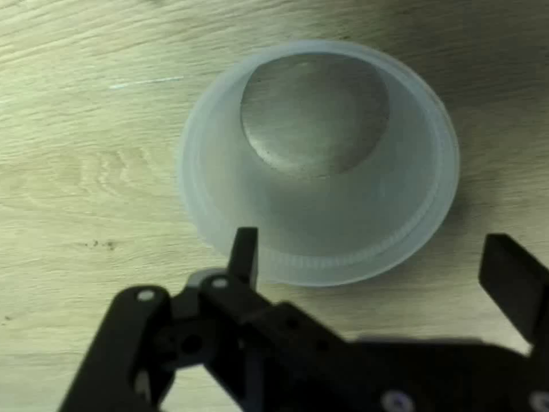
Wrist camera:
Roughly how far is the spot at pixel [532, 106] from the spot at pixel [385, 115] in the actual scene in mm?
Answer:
81 mm
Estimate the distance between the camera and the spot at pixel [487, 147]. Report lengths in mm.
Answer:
246 mm
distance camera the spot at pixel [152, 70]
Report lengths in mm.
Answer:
232 mm
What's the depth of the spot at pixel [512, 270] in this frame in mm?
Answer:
137 mm
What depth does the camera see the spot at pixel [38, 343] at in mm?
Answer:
370 mm
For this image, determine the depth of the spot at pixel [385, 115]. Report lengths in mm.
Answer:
235 mm
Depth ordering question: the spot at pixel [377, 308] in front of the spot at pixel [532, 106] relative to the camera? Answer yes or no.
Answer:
no
